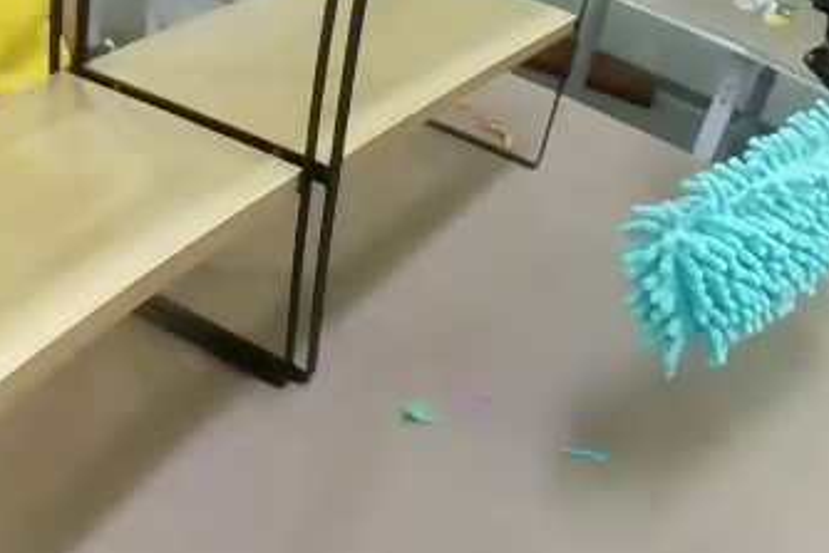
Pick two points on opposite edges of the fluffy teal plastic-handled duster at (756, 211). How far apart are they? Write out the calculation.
Real size: about 9.6 cm
Endpoints: (727, 161), (805, 294)
Apparent size = sqrt((805 - 727)^2 + (294 - 161)^2) = 154 px
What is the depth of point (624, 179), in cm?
91.0
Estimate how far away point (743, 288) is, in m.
0.510
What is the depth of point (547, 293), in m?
0.722
